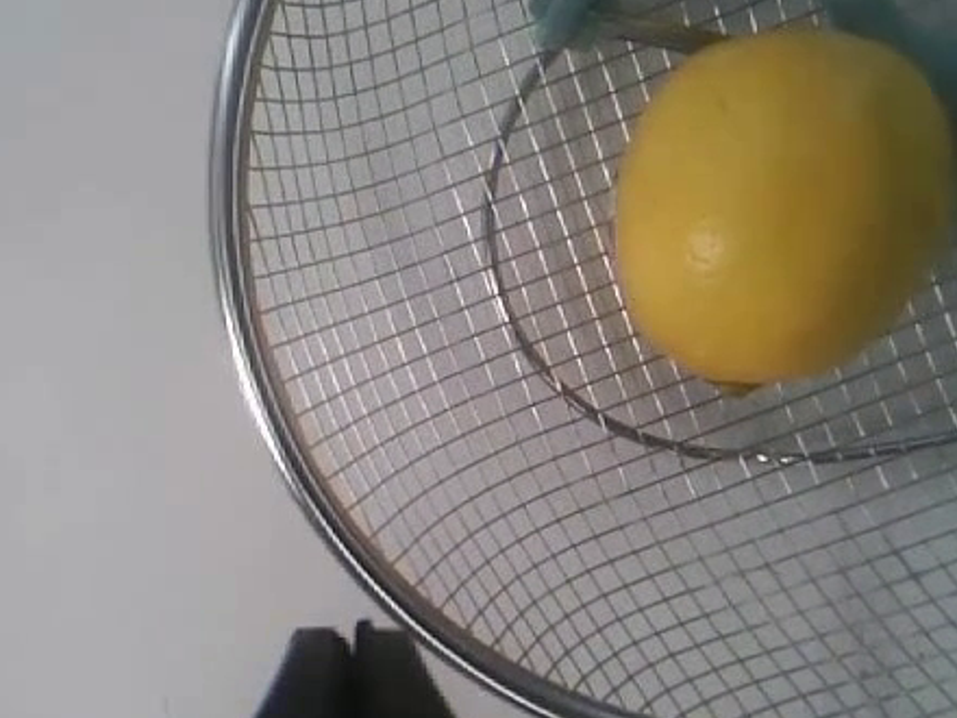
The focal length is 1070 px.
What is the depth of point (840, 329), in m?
0.181
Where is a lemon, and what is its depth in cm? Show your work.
Location: (781, 207)
Opposite edges: (785, 31), (785, 379)
Size in the image = 379 - 31 = 348 px
Real size ≈ 5.9 cm
Depth = focal length × real size / size in the image = 1070 × 5.9 / 348 = 18.1 cm
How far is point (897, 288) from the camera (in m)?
0.180
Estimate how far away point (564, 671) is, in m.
0.246
